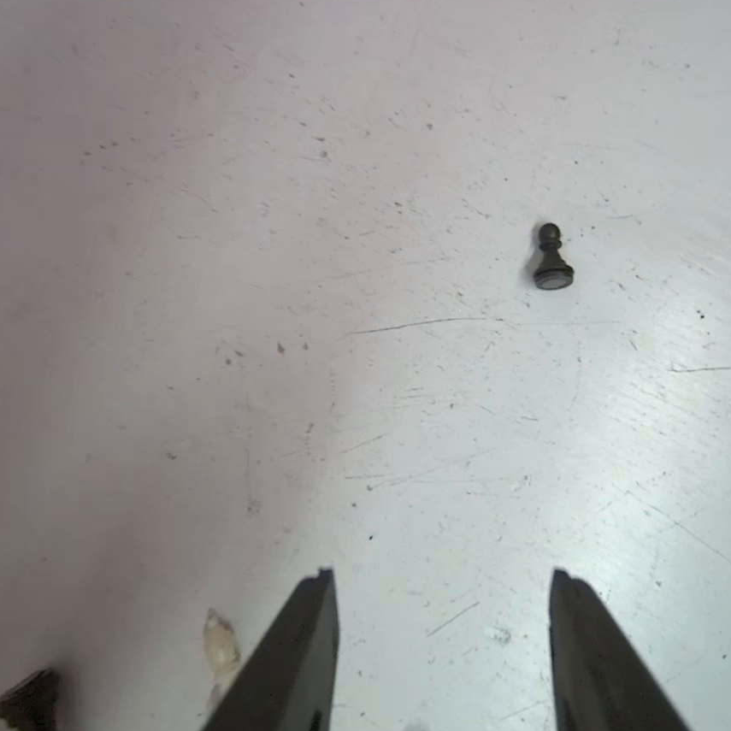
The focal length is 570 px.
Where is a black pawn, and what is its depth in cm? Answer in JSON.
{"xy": [551, 276], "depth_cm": 21.8}
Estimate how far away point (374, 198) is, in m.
0.231
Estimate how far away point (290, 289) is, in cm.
22.4
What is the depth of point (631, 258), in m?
0.232
